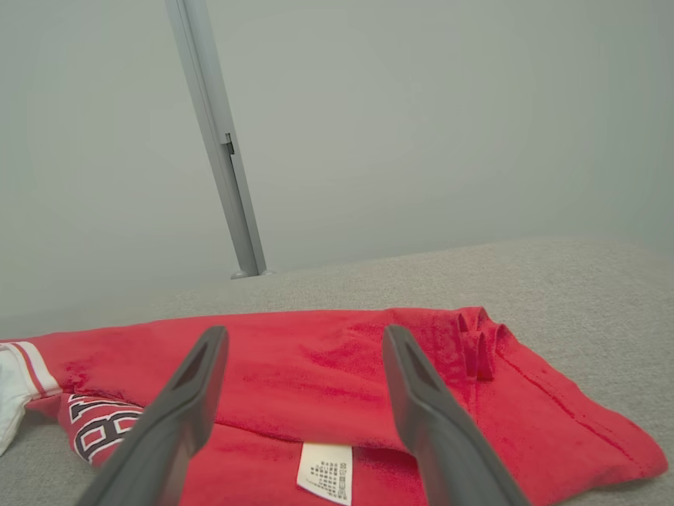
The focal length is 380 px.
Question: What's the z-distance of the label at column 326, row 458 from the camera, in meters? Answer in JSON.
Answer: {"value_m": 0.182}

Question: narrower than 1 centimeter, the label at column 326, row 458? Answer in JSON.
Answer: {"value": false}

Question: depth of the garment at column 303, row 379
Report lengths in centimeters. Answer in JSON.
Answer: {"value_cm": 22.2}

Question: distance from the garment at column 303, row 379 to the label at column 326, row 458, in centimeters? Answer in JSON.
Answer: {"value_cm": 5.1}

